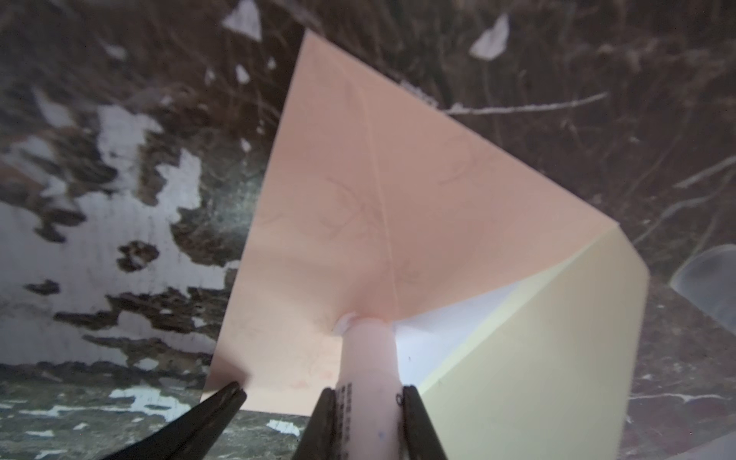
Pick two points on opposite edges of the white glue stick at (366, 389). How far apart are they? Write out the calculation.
Physical size ≈ 2.3 cm
Edges: (335, 389), (402, 389)
Size in pixels = 402 - 335 = 67 px
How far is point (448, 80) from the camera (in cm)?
6.1
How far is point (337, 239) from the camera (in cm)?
8.2
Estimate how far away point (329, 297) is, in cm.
9.6
